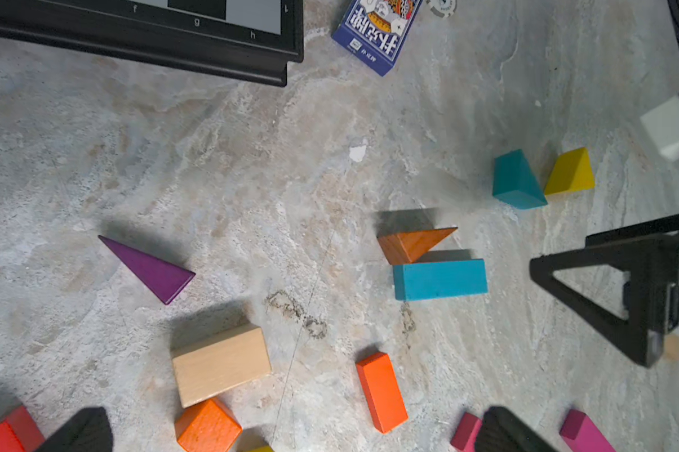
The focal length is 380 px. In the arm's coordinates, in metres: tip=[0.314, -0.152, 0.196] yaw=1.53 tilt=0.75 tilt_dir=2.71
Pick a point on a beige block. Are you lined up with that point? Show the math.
Beige block: pixel (222, 362)
Spot straight below the gripper: (207, 348)
Error right in the image ≈ 0.009 m
Error up in the image ≈ -0.009 m
Image right, in the arm's axes = (cos(yaw), sin(yaw)) = (cos(1.53), sin(1.53)) = (0.041, 0.999)
Image up, in the arm's axes = (-sin(yaw), cos(yaw)) = (-0.999, 0.041)
Move = error right × image right + error up × image up = 0.009 × (0.041, 0.999) + (-0.009) × (-0.999, 0.041) = (0.009, 0.009) m
Goal = tip + move = (0.314, -0.152) + (0.009, 0.009) = (0.323, -0.143) m
Length of the move = √(0.009² + 0.009²) = 0.013 m
Lined up (within 0.02 m)? 0.013 < 0.02, so yes
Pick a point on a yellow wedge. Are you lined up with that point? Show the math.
Yellow wedge: pixel (569, 171)
Spot straight below the gripper: (207, 348)
Error right in the image ≈ 0.362 m
Error up in the image ≈ 0.147 m
Image right, in the arm's axes = (cos(yaw), sin(yaw)) = (cos(1.53), sin(1.53)) = (0.041, 0.999)
Image up, in the arm's axes = (-sin(yaw), cos(yaw)) = (-0.999, 0.041)
Move = error right × image right + error up × image up = 0.362 × (0.041, 0.999) + 0.147 × (-0.999, 0.041) = (-0.132, 0.368) m
Goal = tip + move = (0.314, -0.152) + (-0.132, 0.368) = (0.182, 0.216) m
Length of the move = √((-0.132)² + 0.368²) = 0.391 m
Lined up (within 0.02 m)? 0.391 ≥ 0.02, so no
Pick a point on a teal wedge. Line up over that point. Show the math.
Teal wedge: pixel (516, 182)
Spot straight below the gripper: (207, 348)
Error right in the image ≈ 0.279 m
Error up in the image ≈ 0.127 m
Image right, in the arm's axes = (cos(yaw), sin(yaw)) = (cos(1.53), sin(1.53)) = (0.041, 0.999)
Image up, in the arm's axes = (-sin(yaw), cos(yaw)) = (-0.999, 0.041)
Move = error right × image right + error up × image up = 0.279 × (0.041, 0.999) + 0.127 × (-0.999, 0.041) = (-0.115, 0.284) m
Goal = tip + move = (0.314, -0.152) + (-0.115, 0.284) = (0.199, 0.132) m
Length of the move = √((-0.115)² + 0.284²) = 0.306 m
Lined up before the move (within 0.02 m)? 0.306 ≥ 0.02, so no
